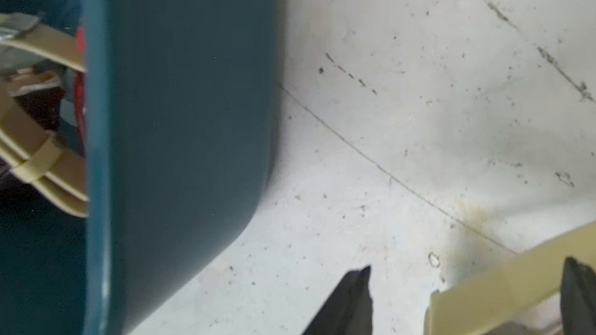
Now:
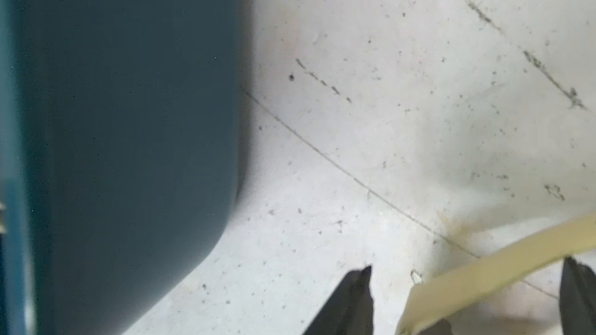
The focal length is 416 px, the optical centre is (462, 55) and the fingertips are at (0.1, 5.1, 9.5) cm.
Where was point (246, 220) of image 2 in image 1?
[273, 205]
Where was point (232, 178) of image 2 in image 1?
[264, 164]
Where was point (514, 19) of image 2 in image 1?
[529, 18]
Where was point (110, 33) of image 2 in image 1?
[177, 24]
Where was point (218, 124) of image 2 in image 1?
[255, 111]
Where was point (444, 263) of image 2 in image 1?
[460, 246]
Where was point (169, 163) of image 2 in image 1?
[216, 143]
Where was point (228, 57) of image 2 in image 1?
[266, 49]
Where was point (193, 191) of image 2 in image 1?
[233, 171]
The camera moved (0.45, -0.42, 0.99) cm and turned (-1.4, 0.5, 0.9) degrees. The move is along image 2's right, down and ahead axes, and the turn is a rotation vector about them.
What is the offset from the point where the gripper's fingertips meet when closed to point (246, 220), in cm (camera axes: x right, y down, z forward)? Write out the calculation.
In image 1: (273, 205)
Lens distortion: small
With the camera's turn undone = (273, 205) rotated by (1.4, -0.5, -0.9) degrees = (273, 197)
Parallax in x = 273 − 246 = 27 px
Pixels from centre = 273 − 462 = -189 px
Depth = (focal length × move right − pixels from centre × move ahead) ÷ parallax = (416 × 0.45 − (-189) × 0.99) ÷ 27 = (187.2 − (-187.11)) ÷ 27 = 374.31 ÷ 27 = 13.9 cm
Right of the camera ≈ -7.2 cm
Down from the camera ≈ 5.1 cm
Offset = (right, down, depth) − fingertips = (-7.2, 5.1, 13.9) − (0.1, 5.1, 9.5) = (-7.3, 0.0, 4.4) cm
Would closing now pinch that exact spot? no
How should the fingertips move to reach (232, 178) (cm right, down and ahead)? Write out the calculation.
In image 1: (264, 164)
Lens distortion: small
With the camera's turn undone = (264, 164) rotated by (1.4, -0.5, -0.9) degrees = (262, 157)
Parallax in x = 262 − 232 = 30 px
Pixels from centre = 262 − 462 = -200 px
Depth = (focal length × move right − pixels from centre × move ahead) ÷ parallax = (416 × 0.45 − (-200) × 0.99) ÷ 30 = (187.2 − (-198)) ÷ 30 = 385.2 ÷ 30 = 12.8 cm
Right of the camera ≈ -7.1 cm
Down from the camera ≈ 3.5 cm
Offset = (right, down, depth) − fingertips = (-7.1, 3.5, 12.8) − (0.1, 5.1, 9.5) = (-7.2, -1.6, 3.3) cm
Would closing now pinch that exact spot? no
